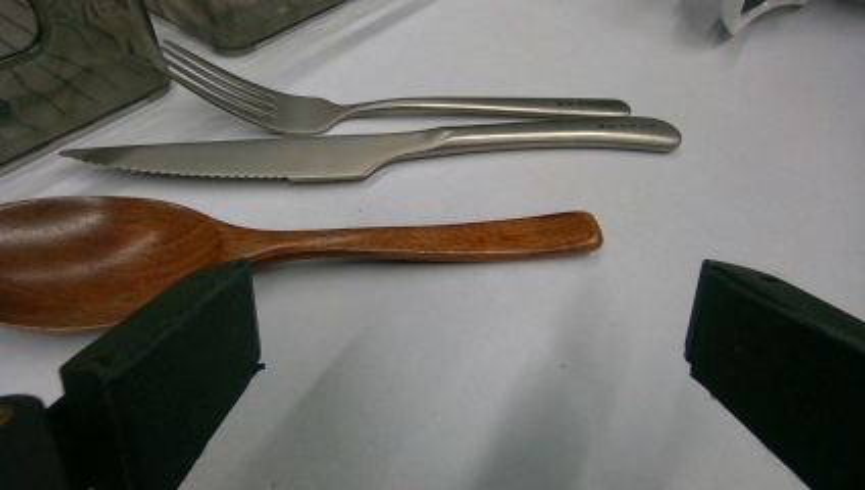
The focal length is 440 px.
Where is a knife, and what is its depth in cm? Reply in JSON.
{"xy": [298, 158], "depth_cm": 15.5}
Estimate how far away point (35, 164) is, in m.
0.145
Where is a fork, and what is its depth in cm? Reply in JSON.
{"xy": [292, 115], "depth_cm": 17.3}
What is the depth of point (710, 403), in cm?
12.2
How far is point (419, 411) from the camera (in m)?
0.112
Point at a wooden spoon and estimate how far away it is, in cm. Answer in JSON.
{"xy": [94, 250], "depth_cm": 11.3}
